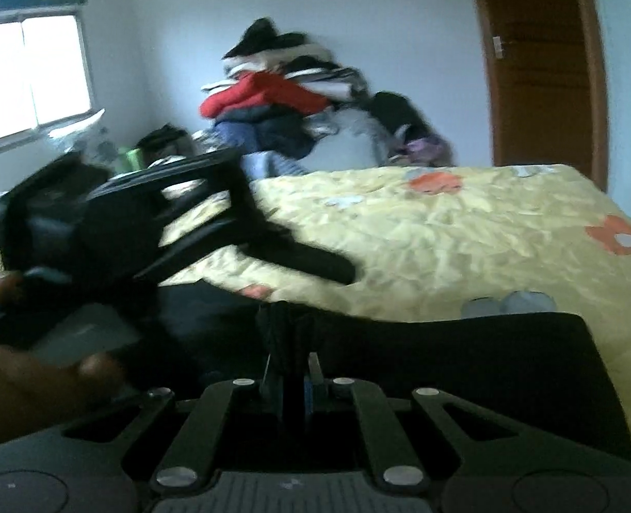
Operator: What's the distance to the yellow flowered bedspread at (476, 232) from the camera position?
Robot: 40.6 centimetres
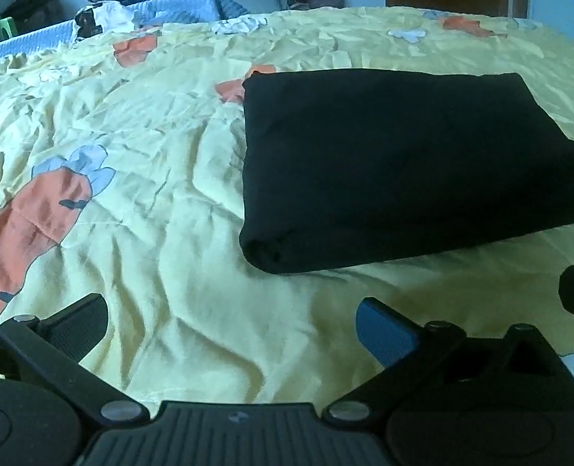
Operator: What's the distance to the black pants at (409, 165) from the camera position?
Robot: 23.9 centimetres
